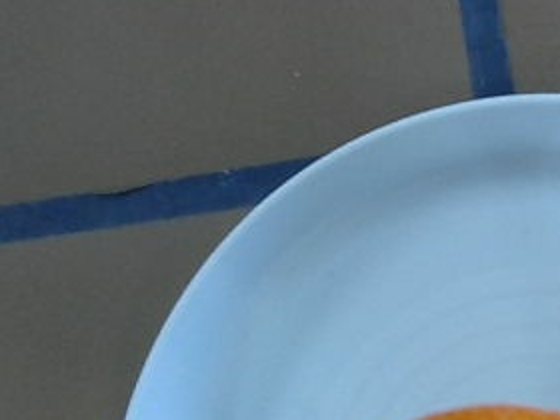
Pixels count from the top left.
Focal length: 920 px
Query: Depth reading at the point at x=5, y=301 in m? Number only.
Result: 0.25
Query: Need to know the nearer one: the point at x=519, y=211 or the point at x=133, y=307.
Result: point at x=519, y=211
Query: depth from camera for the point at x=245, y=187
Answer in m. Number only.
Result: 0.23
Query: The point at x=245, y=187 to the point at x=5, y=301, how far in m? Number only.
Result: 0.07
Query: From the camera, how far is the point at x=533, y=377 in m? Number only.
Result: 0.20
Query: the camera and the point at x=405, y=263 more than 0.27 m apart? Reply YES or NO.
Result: NO
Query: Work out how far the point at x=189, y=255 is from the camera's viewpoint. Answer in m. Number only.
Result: 0.24
